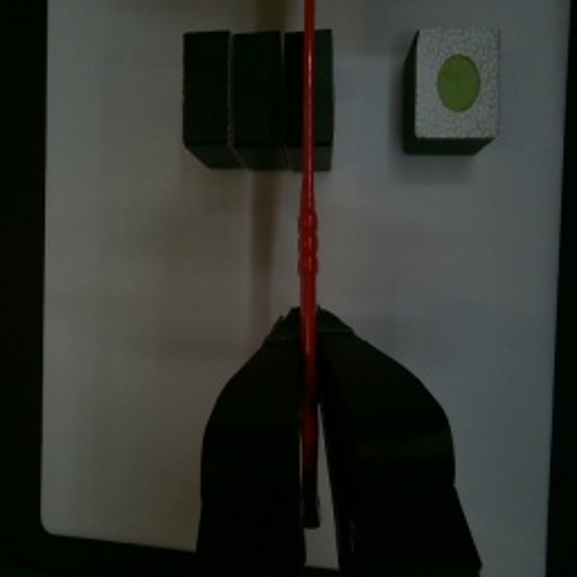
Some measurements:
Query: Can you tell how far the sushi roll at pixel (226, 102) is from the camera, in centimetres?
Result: 14.6 cm
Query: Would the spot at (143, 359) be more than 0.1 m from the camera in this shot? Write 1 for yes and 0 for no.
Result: 1
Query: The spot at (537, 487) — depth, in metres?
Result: 0.176 m
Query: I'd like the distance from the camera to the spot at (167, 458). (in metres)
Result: 0.192 m
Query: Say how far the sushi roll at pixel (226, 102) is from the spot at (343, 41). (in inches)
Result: 2.8 in
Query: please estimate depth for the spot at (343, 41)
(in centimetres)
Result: 17.7 cm
